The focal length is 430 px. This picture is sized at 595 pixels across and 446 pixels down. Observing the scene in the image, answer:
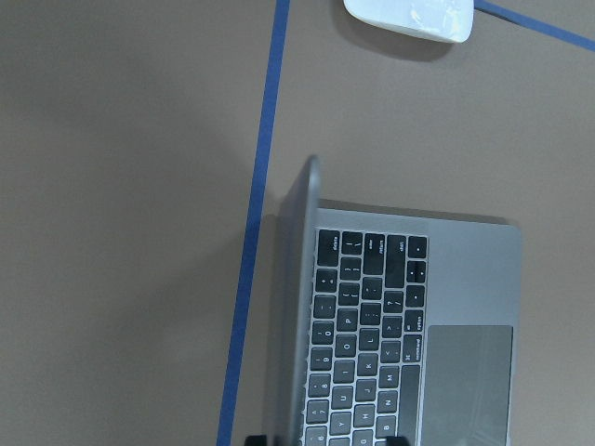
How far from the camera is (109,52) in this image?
0.282m

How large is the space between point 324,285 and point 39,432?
0.204 meters

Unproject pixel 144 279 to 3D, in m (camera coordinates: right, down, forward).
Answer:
(-0.102, 0.036, 0.287)

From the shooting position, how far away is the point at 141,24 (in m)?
0.288

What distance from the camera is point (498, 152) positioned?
369mm

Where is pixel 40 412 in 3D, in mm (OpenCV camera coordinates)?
(-161, 117, 269)

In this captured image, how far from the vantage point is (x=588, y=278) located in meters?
0.392

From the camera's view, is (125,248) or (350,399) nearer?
(125,248)

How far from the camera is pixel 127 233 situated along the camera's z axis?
28.4 cm

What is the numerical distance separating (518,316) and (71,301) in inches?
13.34

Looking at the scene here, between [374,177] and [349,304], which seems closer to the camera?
[349,304]

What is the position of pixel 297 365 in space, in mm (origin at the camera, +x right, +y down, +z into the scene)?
(0, 54, 166)

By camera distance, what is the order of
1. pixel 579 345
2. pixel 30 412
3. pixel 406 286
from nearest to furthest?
pixel 30 412, pixel 406 286, pixel 579 345

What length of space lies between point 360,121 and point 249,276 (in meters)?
0.145

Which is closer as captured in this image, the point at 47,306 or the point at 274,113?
the point at 47,306

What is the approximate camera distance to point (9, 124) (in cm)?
26.5

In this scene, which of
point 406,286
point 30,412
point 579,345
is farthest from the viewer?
point 579,345

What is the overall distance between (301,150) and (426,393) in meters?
0.204

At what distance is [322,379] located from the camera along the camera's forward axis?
0.984ft

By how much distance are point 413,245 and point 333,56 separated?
15.6 centimetres

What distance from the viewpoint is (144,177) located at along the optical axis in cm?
28.8

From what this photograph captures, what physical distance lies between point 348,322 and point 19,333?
21.2 cm

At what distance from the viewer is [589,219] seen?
0.394 metres
